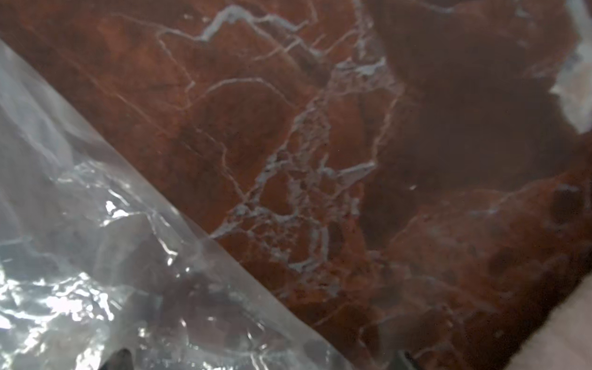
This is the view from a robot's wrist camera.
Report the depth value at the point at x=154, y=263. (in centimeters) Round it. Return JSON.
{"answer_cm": 10}

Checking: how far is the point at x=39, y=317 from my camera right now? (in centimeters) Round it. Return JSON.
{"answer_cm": 9}

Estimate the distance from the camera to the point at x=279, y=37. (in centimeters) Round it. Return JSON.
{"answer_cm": 9}

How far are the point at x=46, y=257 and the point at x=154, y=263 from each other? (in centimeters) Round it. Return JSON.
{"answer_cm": 3}

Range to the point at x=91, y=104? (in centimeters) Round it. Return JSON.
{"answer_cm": 9}

